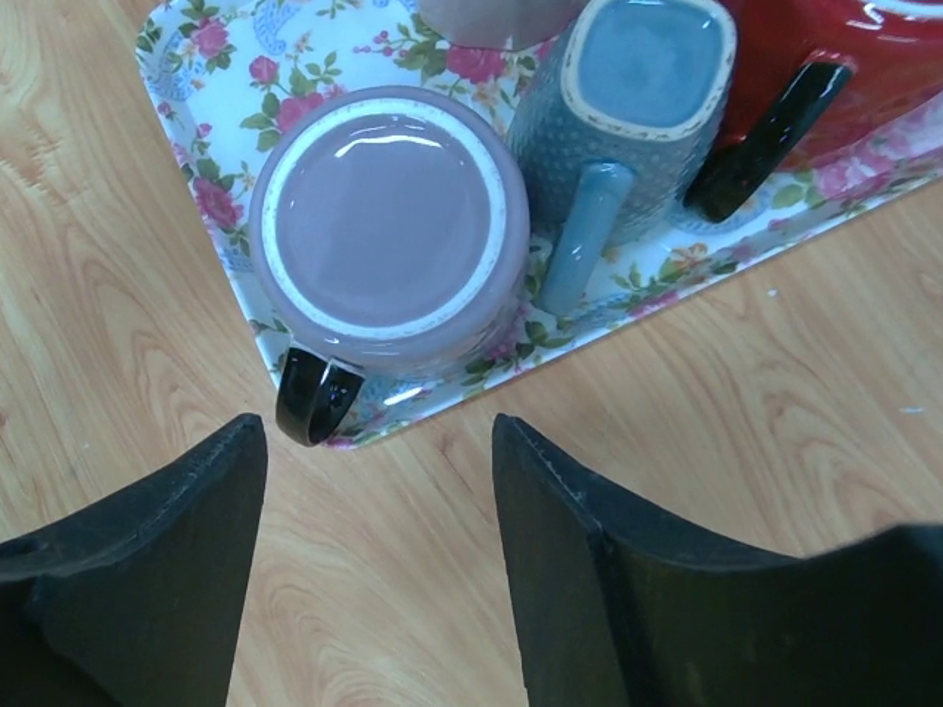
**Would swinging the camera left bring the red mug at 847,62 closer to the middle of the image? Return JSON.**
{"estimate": "no"}

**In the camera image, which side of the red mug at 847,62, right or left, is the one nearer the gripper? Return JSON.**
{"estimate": "left"}

